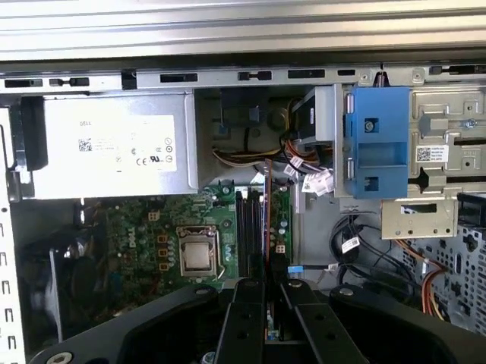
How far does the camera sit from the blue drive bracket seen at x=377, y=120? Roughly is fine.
22 centimeters
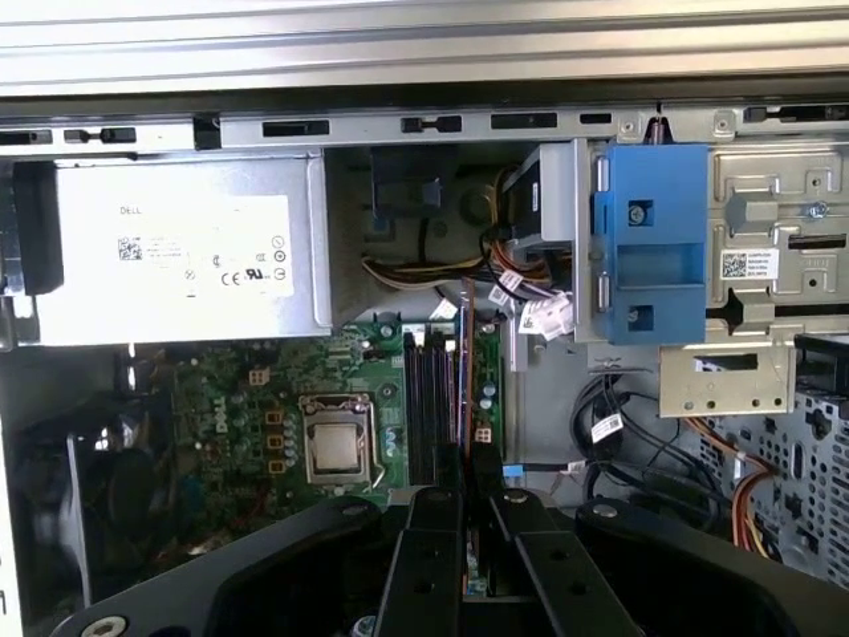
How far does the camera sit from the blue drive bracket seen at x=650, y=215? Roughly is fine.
22 centimeters
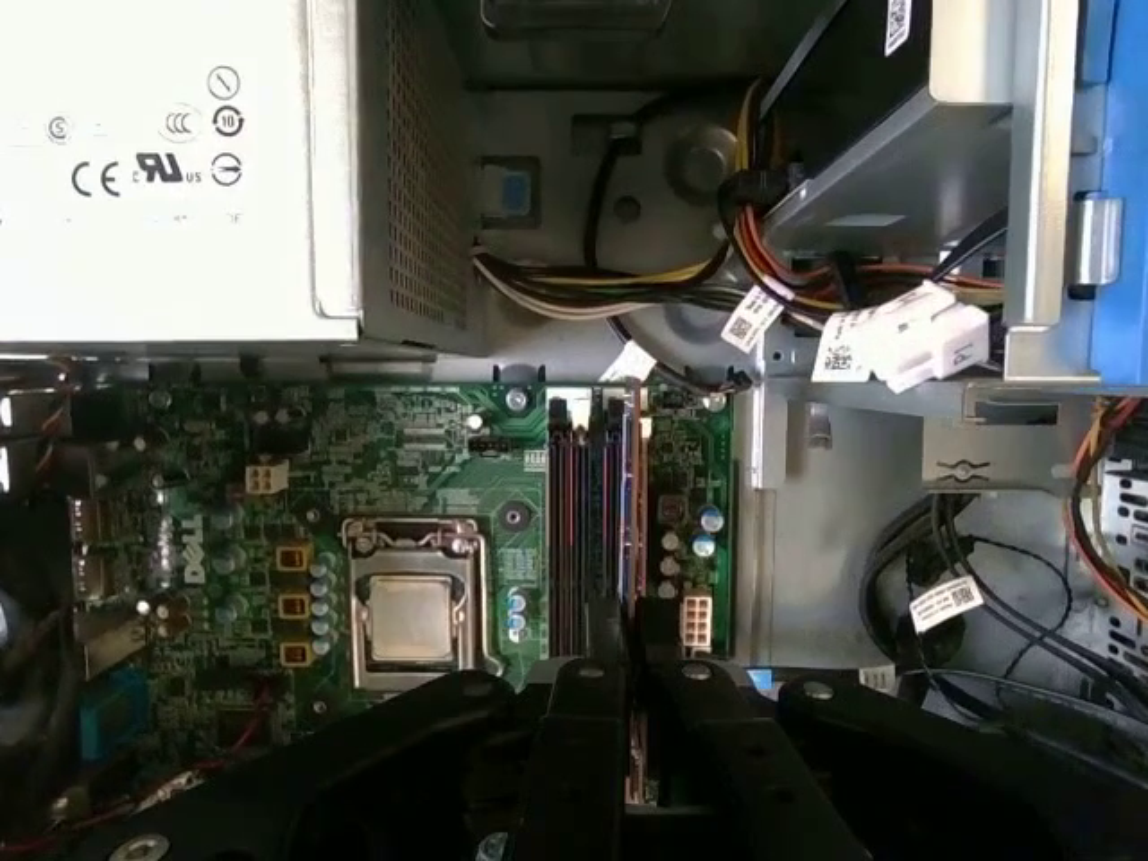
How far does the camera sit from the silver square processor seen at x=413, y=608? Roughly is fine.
26 centimeters
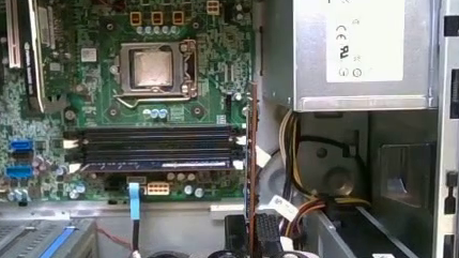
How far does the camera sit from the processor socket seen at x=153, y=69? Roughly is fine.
37 centimeters
